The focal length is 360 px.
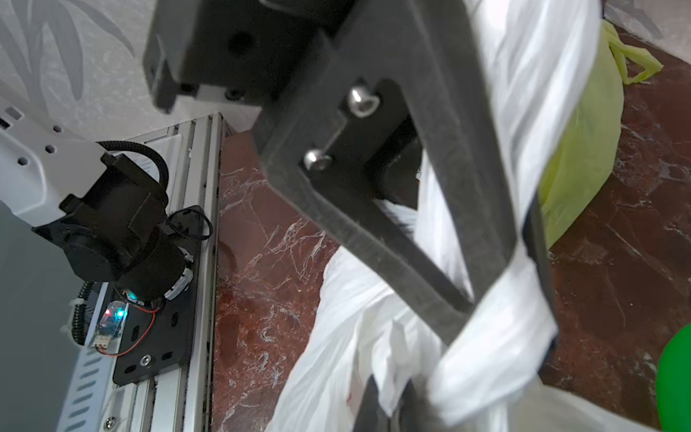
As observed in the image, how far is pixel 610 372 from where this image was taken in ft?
0.905

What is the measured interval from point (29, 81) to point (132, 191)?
38.7cm

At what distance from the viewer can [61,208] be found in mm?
307

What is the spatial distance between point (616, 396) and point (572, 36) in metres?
0.306

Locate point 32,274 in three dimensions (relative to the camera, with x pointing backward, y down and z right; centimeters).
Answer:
(-50.3, 6.4, -38.8)

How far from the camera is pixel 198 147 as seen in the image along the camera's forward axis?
0.599 m

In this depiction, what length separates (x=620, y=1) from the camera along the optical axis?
56.5 cm

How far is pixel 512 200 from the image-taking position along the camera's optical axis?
7.4cm

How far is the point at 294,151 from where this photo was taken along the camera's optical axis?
0.097 metres

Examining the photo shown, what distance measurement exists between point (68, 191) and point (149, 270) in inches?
4.24

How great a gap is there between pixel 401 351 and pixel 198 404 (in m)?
0.319

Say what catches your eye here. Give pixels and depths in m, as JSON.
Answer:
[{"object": "handles", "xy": [528, 57], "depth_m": 0.071}]

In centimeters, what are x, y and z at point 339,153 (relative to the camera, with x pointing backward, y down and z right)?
(-9.4, -1.6, -0.1)

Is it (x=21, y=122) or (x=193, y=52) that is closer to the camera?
(x=193, y=52)

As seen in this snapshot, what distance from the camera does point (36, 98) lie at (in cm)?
59.0

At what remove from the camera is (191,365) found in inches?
14.75

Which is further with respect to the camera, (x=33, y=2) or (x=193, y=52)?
(x=33, y=2)

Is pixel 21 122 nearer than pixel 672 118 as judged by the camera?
Yes
